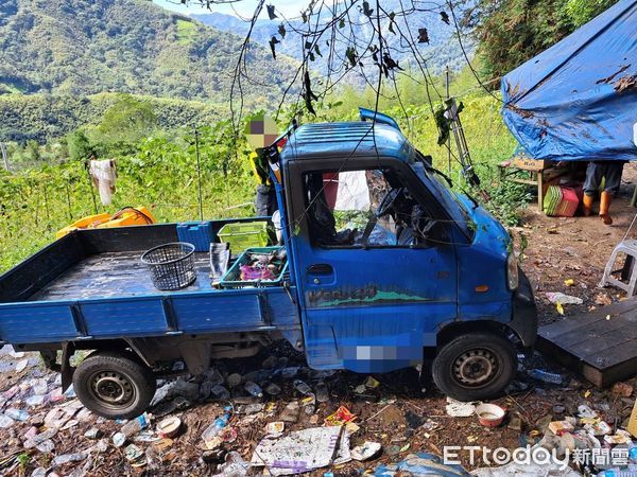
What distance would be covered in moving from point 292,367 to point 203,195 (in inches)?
228

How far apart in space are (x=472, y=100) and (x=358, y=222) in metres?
14.1

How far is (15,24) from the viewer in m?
65.1

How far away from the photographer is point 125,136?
63.1ft

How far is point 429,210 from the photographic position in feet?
10.0

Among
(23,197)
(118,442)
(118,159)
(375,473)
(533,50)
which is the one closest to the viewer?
(375,473)

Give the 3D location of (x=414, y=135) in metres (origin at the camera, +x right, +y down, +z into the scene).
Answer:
(2.88, -3.10, 12.89)

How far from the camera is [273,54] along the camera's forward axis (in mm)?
1827

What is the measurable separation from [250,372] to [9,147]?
28666mm

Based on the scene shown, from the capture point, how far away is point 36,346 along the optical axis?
340cm

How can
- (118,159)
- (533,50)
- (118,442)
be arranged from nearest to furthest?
(118,442) < (118,159) < (533,50)

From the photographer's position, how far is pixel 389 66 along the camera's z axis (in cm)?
171

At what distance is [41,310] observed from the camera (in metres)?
3.18

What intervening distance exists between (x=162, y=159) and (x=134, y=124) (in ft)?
42.7

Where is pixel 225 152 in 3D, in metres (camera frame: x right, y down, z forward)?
(-2.14, -1.99, 9.91)

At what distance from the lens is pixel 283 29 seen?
162 centimetres

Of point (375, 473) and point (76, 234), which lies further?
point (76, 234)

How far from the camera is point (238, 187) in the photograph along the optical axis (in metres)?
9.24

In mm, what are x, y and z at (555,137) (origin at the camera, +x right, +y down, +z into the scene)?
(2832, -1210, 5133)

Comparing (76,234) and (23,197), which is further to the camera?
(23,197)

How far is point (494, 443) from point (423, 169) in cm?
205

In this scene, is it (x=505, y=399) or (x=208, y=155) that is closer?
(x=505, y=399)

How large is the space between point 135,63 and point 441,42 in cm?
6257
